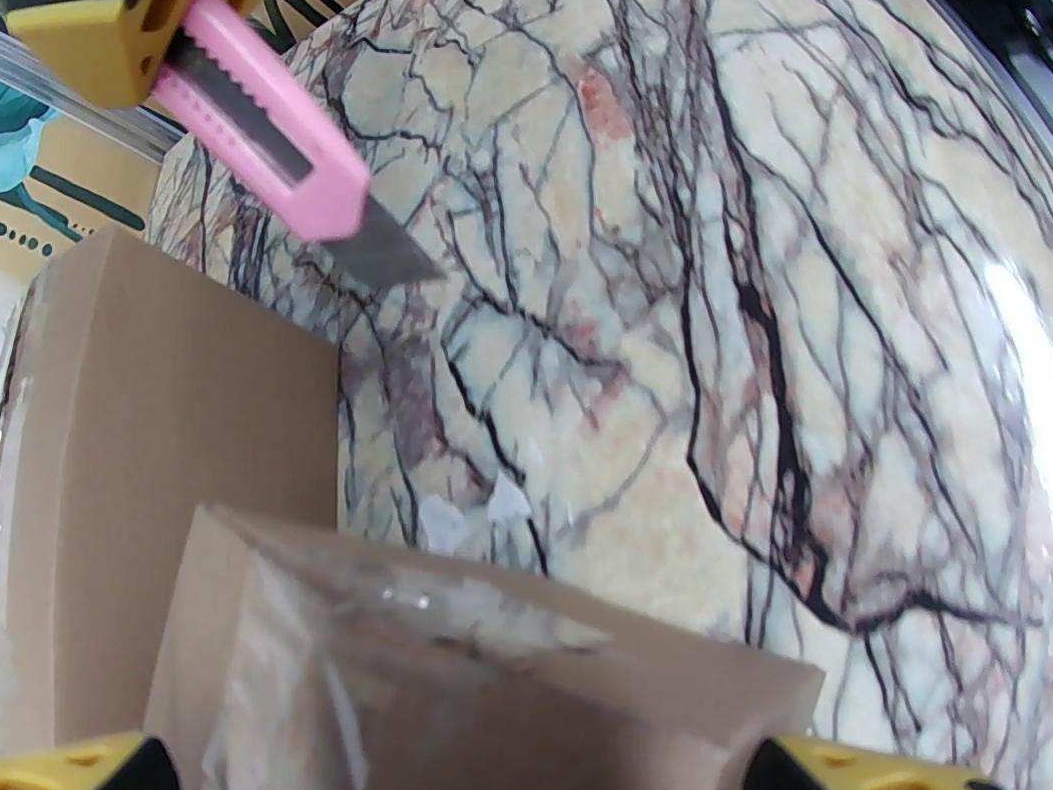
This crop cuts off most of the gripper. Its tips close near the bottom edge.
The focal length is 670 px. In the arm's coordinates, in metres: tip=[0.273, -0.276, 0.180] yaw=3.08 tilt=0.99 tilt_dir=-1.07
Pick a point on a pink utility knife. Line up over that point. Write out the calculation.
Pink utility knife: pixel (226, 85)
Where the gripper would land: (719, 688)
Gap right in the picture ~ -0.033 m
Gap up in the picture ~ 0.134 m
Picture right, in the arm's axes = (cos(yaw), sin(yaw)) = (cos(3.08), sin(3.08)) = (-0.998, 0.062)
Picture up, in the arm's axes = (-sin(yaw), cos(yaw)) = (-0.062, -0.998)
Move = gap right * picture right + gap up * picture up = -0.033 * (-0.998, 0.062) + 0.134 * (-0.062, -0.998) = (0.025, -0.136) m
Goal = tip + move = (0.273, -0.276) + (0.025, -0.136) = (0.298, -0.412) m
Length of the move = sqrt(0.025**2 + (-0.136)**2) = 0.138 m
Lined up before the move (within 0.02 m)? 0.138 >= 0.02, so no
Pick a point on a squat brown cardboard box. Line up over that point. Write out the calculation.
Squat brown cardboard box: pixel (150, 395)
Where the gripper would land: (719, 688)
Gap right in the picture ~ -0.182 m
Gap up in the picture ~ 0.120 m
Picture right, in the arm's axes = (cos(yaw), sin(yaw)) = (cos(3.08), sin(3.08)) = (-0.998, 0.062)
Picture up, in the arm's axes = (-sin(yaw), cos(yaw)) = (-0.062, -0.998)
Move = gap right * picture right + gap up * picture up = -0.182 * (-0.998, 0.062) + 0.120 * (-0.062, -0.998) = (0.174, -0.131) m
Goal = tip + move = (0.273, -0.276) + (0.174, -0.131) = (0.447, -0.407) m
Length of the move = sqrt(0.174**2 + (-0.131)**2) = 0.218 m
Lined up before the move (within 0.02 m)? 0.218 >= 0.02, so no
